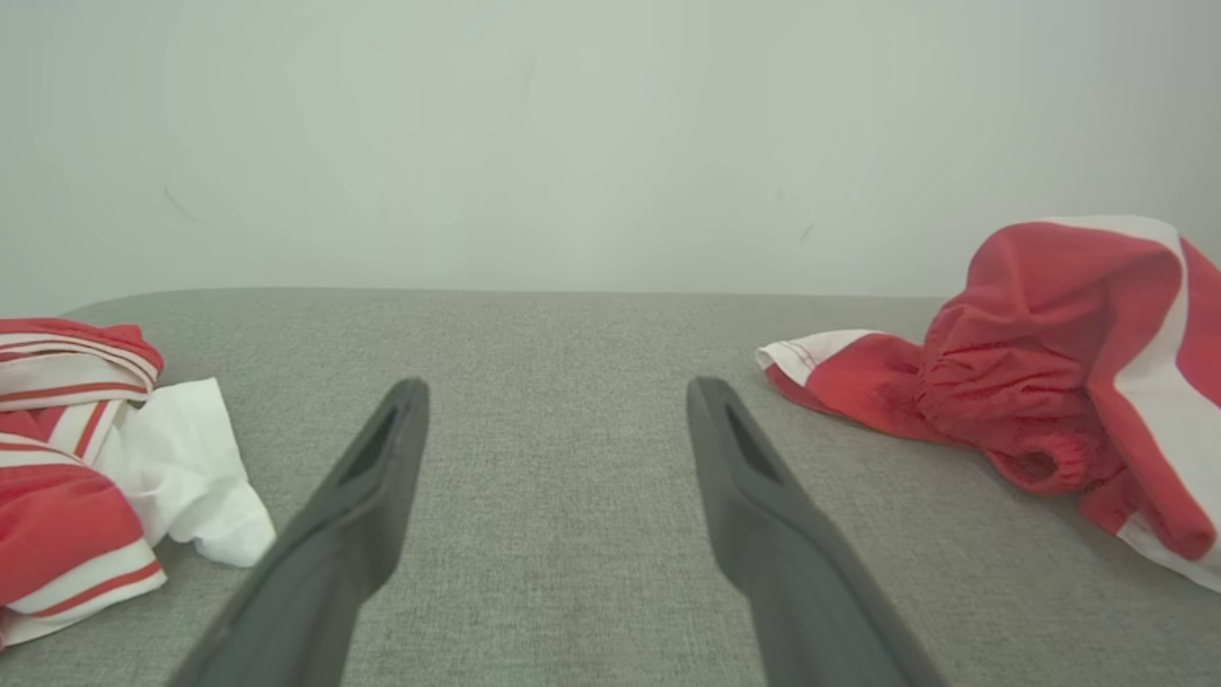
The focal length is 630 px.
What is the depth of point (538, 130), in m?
0.557
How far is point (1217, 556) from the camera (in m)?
0.205
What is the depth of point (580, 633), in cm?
21.1
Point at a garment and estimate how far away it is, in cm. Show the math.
Location: (1106, 368)
Endpoints: (1067, 492), (1181, 239)
Span in the image = sqrt((1181 - 1067)^2 + (492 - 239)^2) = 277 px
Real span: about 10.3 cm
Depth = focal length * real span / span in the image = 630 * 10.3 / 277 = 23.4 cm
